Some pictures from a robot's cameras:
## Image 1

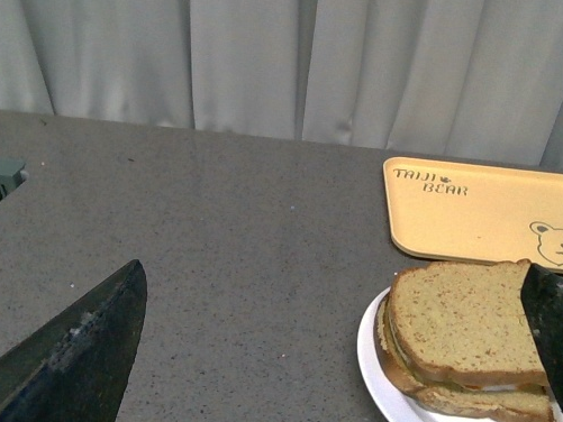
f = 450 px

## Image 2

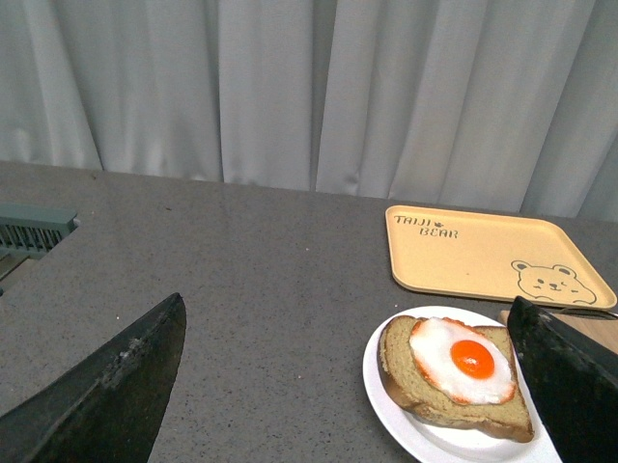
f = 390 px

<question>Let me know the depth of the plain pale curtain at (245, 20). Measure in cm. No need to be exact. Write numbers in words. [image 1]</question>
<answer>Sixty-five centimetres</answer>
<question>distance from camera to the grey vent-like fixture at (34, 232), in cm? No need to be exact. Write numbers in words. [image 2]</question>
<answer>Sixty-four centimetres</answer>
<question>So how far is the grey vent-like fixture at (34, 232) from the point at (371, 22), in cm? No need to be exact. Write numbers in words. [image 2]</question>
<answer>Sixty-four centimetres</answer>
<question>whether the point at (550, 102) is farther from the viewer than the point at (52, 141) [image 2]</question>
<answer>No</answer>
